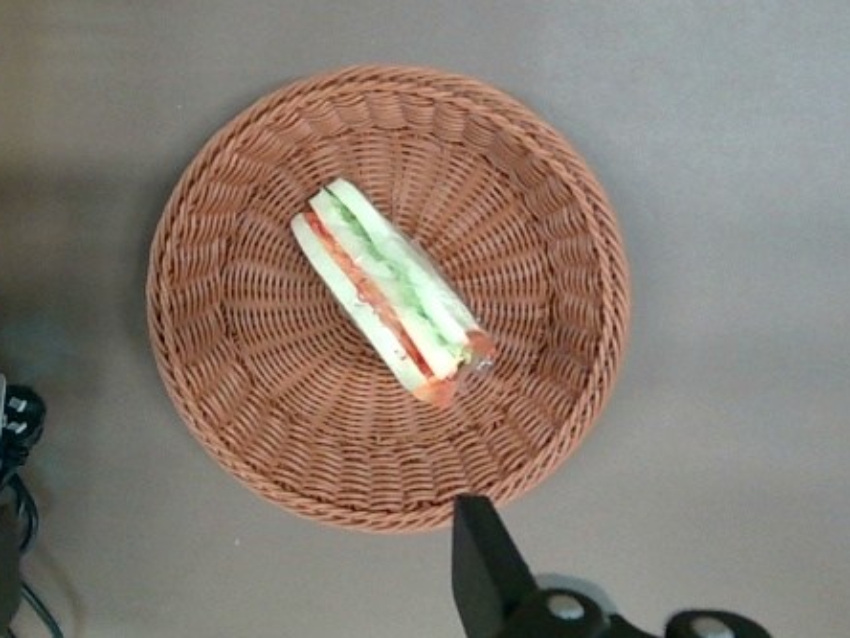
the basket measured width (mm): 292
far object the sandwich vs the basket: basket
